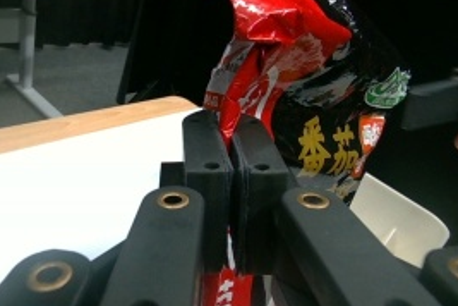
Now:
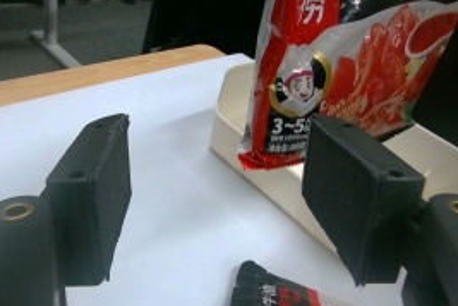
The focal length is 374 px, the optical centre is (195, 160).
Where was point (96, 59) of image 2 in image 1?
[71, 104]
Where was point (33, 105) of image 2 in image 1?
out of view
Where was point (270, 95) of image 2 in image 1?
moved
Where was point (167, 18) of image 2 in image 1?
[142, 65]
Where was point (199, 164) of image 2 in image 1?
hidden
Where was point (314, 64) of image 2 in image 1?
moved
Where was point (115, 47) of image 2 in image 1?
[91, 91]
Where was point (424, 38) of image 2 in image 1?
moved
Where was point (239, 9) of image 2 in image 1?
[212, 59]
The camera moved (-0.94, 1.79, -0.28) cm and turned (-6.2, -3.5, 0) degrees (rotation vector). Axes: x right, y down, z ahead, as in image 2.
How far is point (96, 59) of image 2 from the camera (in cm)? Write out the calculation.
In image 1: (71, 104)
Lens distortion: small
With the camera's turn undone = (71, 104) rotated by (6.2, 3.5, 0) degrees = (93, 63)
Parallax in y = 63 - 59 = 4 px, too small to triangulate
Depth ≈ 184.5 cm
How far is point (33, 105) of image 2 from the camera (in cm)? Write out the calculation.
In image 1: out of view, so can't triangulate
Depth ≈ 40.0 cm
